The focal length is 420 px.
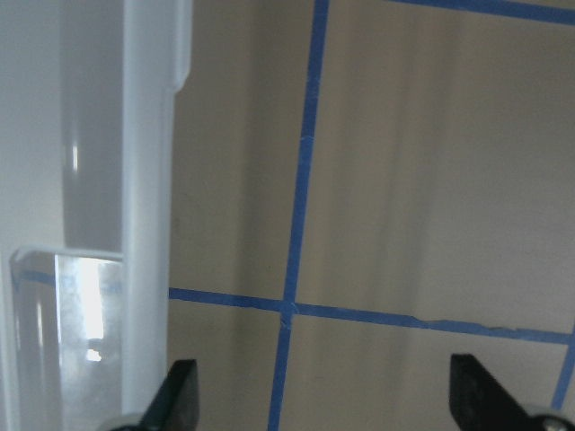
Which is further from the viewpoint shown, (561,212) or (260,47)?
(561,212)

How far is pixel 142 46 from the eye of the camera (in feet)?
0.975

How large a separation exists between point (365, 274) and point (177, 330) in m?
0.162

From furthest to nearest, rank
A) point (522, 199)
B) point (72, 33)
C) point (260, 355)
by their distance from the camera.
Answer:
point (260, 355) > point (522, 199) > point (72, 33)

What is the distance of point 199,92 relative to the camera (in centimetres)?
30.4

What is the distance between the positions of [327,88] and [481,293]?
20.3 cm

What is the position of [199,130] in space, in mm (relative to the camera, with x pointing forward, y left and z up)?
(310, 67, 63)

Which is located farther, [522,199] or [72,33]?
[522,199]

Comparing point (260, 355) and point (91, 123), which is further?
point (260, 355)

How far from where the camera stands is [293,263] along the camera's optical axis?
33.3 cm

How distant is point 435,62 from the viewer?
0.297 meters

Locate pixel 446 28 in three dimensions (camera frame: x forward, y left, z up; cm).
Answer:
(29.2, -11.0, 13.1)

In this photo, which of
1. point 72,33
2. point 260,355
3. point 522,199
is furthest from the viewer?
point 260,355

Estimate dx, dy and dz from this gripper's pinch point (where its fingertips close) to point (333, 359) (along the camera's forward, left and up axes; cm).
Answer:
(19.2, -2.6, -6.4)

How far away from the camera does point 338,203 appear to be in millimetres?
322

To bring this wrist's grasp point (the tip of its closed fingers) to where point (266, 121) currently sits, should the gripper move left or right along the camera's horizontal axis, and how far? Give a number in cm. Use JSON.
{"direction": "left", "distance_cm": 2.9}

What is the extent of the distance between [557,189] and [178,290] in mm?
306

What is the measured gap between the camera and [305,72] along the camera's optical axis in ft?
0.984

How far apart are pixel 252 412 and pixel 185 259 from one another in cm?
14.9

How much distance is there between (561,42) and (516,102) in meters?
0.050

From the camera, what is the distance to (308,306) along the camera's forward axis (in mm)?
342

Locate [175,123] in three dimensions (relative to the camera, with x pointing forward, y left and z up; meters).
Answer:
(0.310, 0.084, 0.068)

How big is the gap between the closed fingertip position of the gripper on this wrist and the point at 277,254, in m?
0.175

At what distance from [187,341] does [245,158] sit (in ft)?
0.531

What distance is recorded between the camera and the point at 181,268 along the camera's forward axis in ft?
1.100

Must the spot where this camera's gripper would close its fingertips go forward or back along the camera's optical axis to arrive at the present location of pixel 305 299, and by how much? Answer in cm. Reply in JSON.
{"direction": "forward", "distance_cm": 18.0}

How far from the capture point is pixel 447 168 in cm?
31.4
